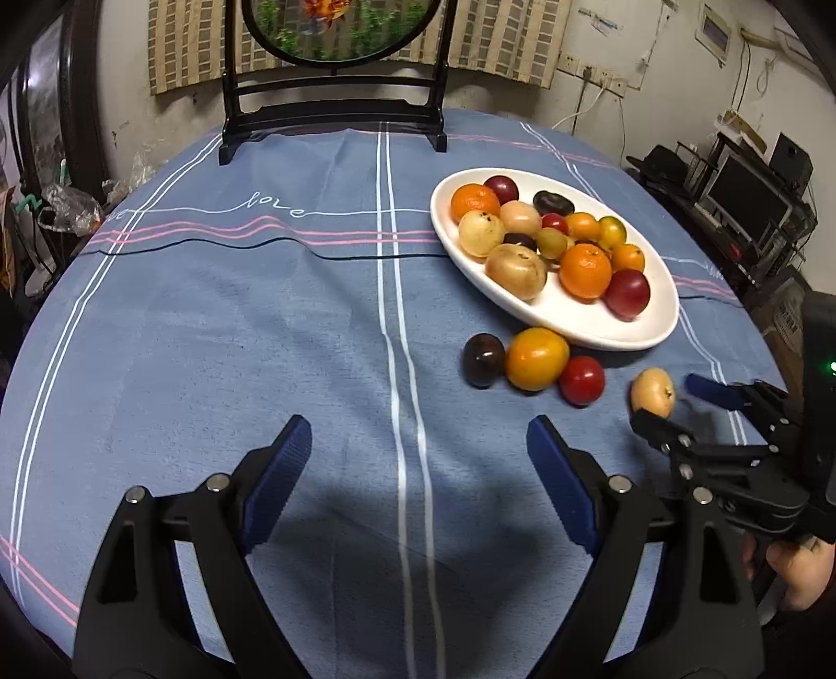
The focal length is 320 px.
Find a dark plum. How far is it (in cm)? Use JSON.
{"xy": [483, 360], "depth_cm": 18.0}
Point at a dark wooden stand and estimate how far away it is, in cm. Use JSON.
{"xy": [334, 109], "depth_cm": 41.7}
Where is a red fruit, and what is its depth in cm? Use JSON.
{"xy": [582, 381], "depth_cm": 17.2}
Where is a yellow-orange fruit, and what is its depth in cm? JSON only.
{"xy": [537, 358], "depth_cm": 17.3}
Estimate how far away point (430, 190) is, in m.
0.337
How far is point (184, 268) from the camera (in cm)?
21.4
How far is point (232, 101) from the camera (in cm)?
34.5
